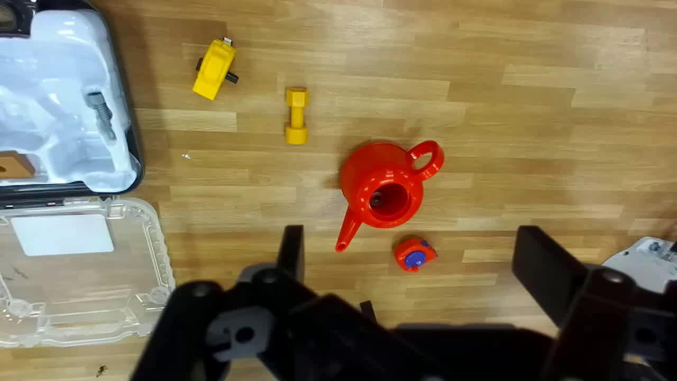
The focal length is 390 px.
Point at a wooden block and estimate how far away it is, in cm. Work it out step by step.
Position in the image: (17, 168)
Edges: (17, 152), (17, 178)
Span in pixels = 178 − 152 = 26 px
True span ≈ 3.2 cm
Distance = focal length × true span / span in pixels = 390 × 3.2 / 26 = 48.0 cm
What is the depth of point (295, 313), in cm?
9.3
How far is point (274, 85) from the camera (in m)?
0.49
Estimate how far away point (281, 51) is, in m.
0.47
